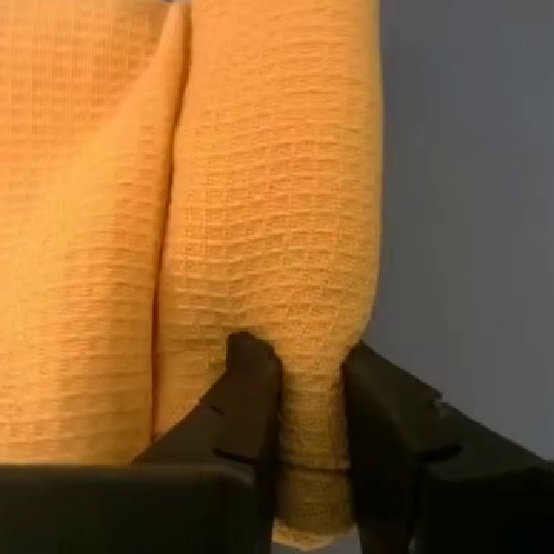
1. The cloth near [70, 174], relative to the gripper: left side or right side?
Hmm, left.
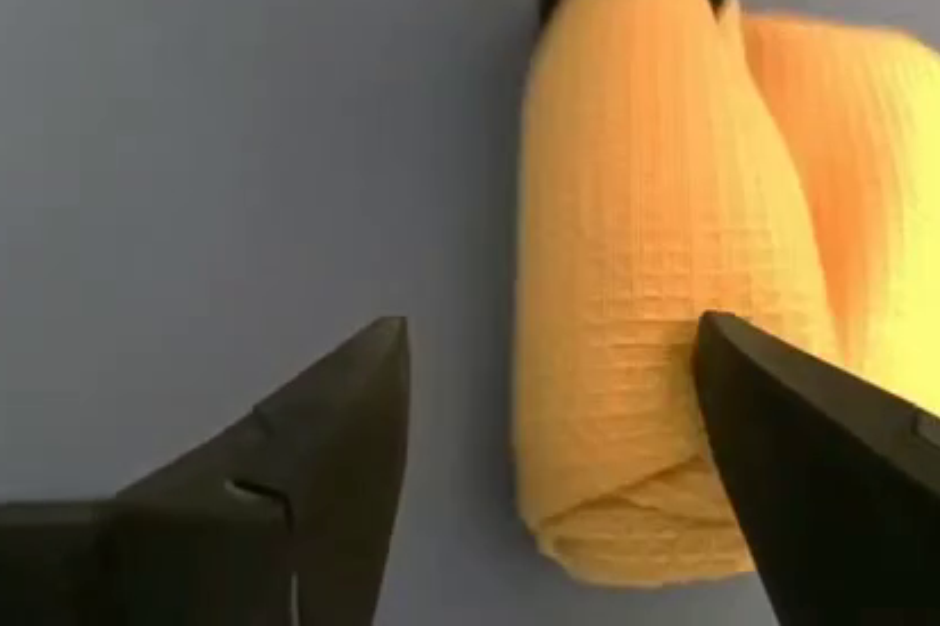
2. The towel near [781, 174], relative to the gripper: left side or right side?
Hmm, right.
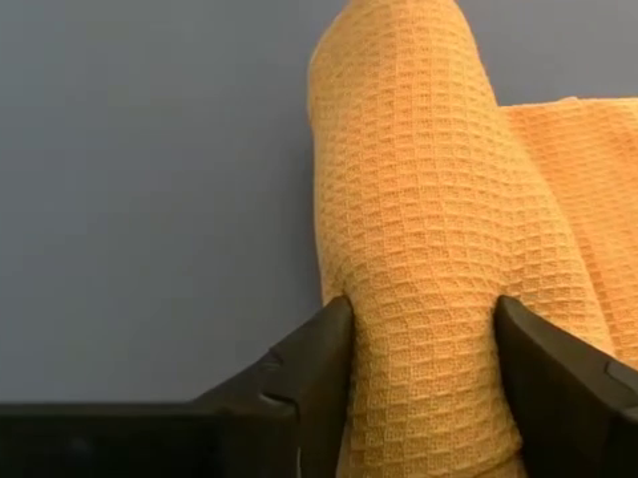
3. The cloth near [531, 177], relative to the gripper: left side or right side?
Hmm, right.
